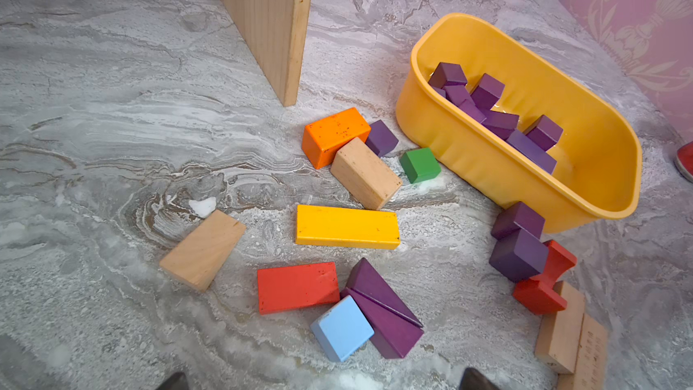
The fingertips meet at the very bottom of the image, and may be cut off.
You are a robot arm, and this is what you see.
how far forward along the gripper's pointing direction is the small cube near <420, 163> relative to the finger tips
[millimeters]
215
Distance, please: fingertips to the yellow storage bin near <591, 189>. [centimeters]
36.6
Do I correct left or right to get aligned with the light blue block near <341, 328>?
right
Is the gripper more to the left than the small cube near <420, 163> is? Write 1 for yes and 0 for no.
1
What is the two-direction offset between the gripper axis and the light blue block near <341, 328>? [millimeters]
right 10 / down 54
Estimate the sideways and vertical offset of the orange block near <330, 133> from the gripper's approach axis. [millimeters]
right 4 / up 45
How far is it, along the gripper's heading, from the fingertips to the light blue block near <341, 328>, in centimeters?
7.4
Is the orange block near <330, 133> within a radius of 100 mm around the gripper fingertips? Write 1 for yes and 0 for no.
0
